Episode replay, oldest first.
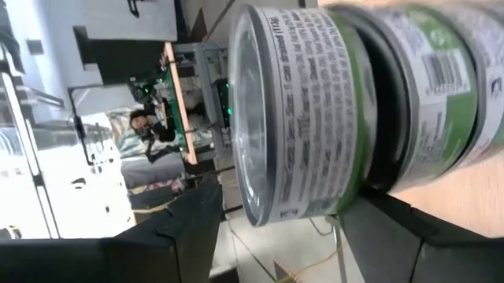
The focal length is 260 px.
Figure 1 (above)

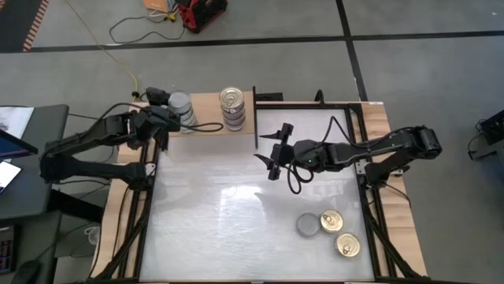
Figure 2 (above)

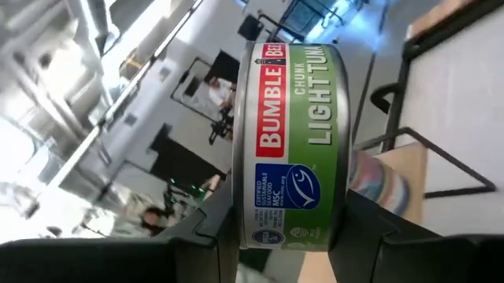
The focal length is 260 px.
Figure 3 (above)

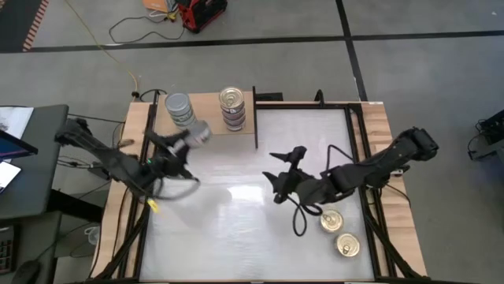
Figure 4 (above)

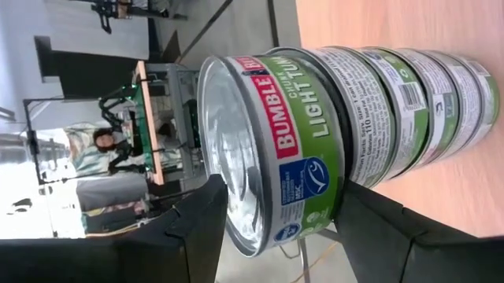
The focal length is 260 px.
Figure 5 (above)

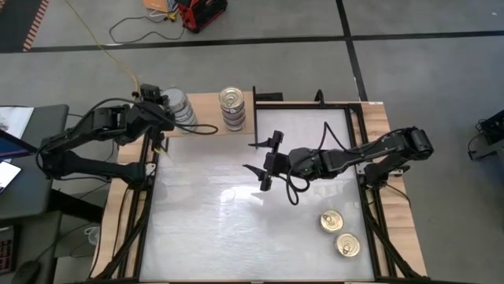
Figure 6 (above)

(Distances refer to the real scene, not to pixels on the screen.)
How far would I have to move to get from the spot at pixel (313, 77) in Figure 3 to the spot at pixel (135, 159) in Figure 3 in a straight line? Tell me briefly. I get 3.85 metres.
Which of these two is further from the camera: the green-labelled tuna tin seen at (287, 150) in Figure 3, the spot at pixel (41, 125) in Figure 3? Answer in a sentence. The spot at pixel (41, 125) in Figure 3 is the farther one.
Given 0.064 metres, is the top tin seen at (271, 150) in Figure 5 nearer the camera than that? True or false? False
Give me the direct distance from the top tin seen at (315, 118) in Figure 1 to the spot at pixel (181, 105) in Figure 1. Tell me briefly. Around 2.71 metres, point to point.
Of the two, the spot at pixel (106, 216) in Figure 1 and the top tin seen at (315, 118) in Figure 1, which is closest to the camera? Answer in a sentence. The nearer one is the top tin seen at (315, 118) in Figure 1.
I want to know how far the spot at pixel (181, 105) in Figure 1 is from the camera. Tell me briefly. Somewhere near 2.64 metres.
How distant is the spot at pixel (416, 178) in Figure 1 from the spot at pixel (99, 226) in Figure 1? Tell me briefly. Somewhere around 4.31 metres.
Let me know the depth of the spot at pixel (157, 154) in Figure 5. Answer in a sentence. The camera is 2.60 metres from the spot at pixel (157, 154) in Figure 5.
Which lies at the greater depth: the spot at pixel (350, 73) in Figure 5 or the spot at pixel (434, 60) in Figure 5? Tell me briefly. It would be the spot at pixel (434, 60) in Figure 5.
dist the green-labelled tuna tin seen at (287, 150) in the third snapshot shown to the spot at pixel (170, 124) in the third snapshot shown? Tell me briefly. I get 3.73 metres.
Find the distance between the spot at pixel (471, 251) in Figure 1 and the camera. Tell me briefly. It's 0.05 metres away.
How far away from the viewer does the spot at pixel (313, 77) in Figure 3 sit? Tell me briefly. That's 0.08 metres.
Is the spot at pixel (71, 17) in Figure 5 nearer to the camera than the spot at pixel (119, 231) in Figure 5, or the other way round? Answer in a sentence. The spot at pixel (119, 231) in Figure 5 is nearer the lens.
